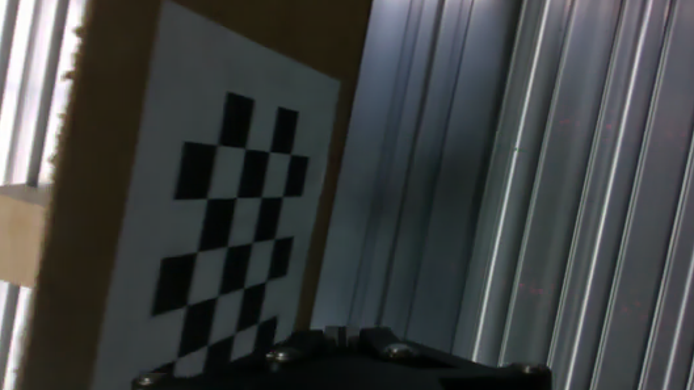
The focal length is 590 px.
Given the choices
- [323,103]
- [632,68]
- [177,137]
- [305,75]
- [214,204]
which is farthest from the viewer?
[632,68]

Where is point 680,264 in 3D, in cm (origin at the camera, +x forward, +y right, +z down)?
(48.3, 27.0, 5.6)

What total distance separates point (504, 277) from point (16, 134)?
41.3cm

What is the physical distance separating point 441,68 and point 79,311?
0.329 meters

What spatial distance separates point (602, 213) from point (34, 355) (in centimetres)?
41.4

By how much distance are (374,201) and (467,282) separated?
0.101 meters

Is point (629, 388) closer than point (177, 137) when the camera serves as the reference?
No

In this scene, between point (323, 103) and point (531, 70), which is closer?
point (323, 103)

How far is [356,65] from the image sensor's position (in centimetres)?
47.2

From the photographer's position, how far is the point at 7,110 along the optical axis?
48.1cm

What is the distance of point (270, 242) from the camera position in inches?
15.71

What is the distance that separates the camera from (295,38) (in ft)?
1.220

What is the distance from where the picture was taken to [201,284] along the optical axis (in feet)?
1.086

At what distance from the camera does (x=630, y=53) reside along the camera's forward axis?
0.471 m

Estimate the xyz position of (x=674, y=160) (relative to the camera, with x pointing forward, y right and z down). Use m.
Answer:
(0.477, 0.264, -0.028)

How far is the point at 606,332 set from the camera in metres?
0.489

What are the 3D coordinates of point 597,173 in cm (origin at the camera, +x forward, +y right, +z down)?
(47.9, 20.3, -1.7)

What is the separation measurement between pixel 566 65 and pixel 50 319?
40.6 cm

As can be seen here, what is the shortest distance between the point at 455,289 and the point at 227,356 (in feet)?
0.656

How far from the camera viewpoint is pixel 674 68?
471 mm

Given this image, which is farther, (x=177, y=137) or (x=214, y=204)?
(x=214, y=204)

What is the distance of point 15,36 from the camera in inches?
18.75

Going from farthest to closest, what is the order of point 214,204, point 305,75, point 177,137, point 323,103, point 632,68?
point 632,68
point 323,103
point 305,75
point 214,204
point 177,137
